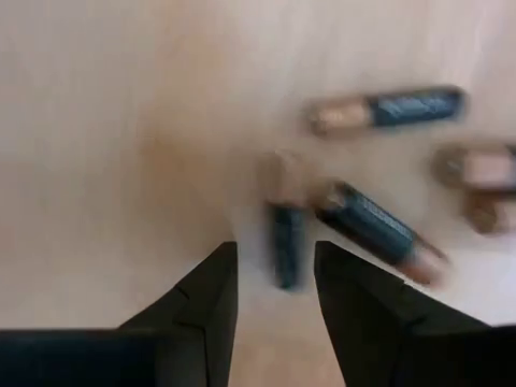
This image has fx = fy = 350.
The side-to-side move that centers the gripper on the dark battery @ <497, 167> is 5.9 cm to the right.
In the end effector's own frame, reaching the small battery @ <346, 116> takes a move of 1.7 cm to the right, 4.3 cm up and 0.2 cm back.
